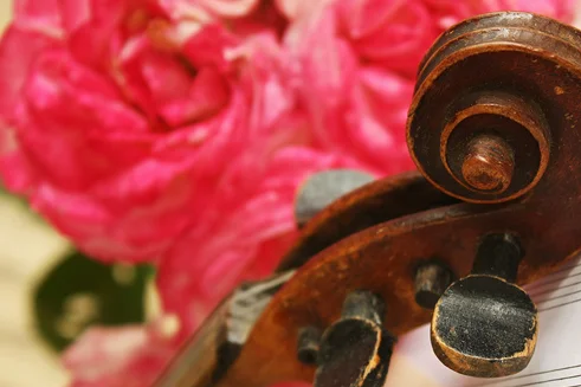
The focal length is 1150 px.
- Quick check: the black tuning peg seen at (486, 315) wider than 0.86 centimetres?
= Yes.
- Judging from the image, how far is the carved wood spiral seen at (511, 103) from the black tuning peg seen at (486, 315)? Give it in centimetres. Digits only.
= 4.0
